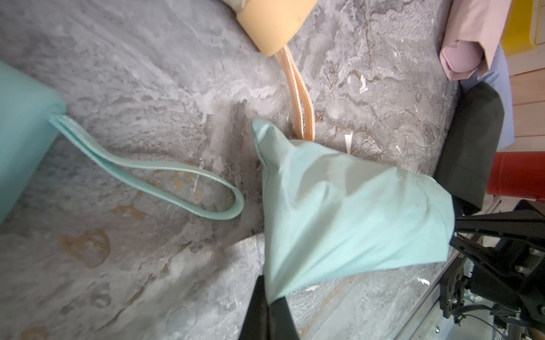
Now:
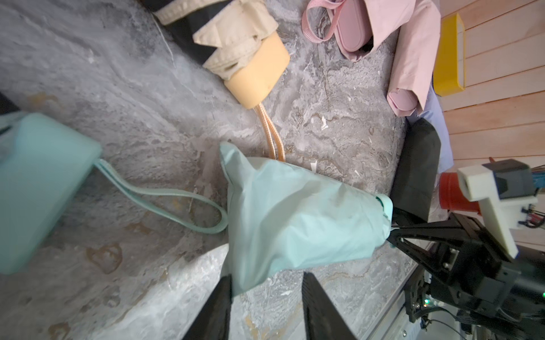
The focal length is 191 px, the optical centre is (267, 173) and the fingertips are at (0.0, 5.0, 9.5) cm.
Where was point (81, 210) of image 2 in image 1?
[50, 187]
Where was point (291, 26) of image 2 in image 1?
out of view
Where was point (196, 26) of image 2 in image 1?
out of view
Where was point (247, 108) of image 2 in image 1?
[268, 54]
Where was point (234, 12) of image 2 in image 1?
out of view
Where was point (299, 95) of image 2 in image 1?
[334, 44]
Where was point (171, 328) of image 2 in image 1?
[176, 330]
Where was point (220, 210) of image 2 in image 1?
[233, 190]
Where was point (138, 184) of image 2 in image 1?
[126, 155]
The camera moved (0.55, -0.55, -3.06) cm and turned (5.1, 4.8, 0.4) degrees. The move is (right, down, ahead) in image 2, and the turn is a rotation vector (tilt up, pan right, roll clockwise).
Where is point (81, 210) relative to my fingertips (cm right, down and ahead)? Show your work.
Same point in image 1: (50, 187)
Lens distortion: small
Without the rotation = (50, 187) rotated by (-5.1, -4.8, -0.4) degrees = (7, 209)
Parallax in x = 7 - 81 = -74 px
Pixels from centre = 7 - 267 = -260 px
Depth = (focal length * move right - pixels from centre * move ahead) / parallax = (191 * 0.55 - (-260) * (-3.06)) / (-74) = (105.05 - 795.6) / (-74) = -690.55 / (-74) = 9.3 cm
Right of the camera: about -9.1 cm
Down from the camera: about 1.6 cm
From the fingertips = (right, down, depth) - fingertips = (-9.1, 1.6, 9.3) - (0.0, 5.0, 9.5) = (-9.1, -3.4, -0.2) cm
Between the fingers? no
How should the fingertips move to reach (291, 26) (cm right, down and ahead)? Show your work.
Same point in image 1: out of view, so can't triangulate
Depth by eye: about 17.3 cm
Right of the camera: about 2.2 cm
Down from the camera: about -12.6 cm
From the fingertips = (right, down, depth) - fingertips = (2.2, -12.6, 17.3) - (0.0, 5.0, 9.5) = (2.2, -17.6, 7.8) cm
Between the fingers? no
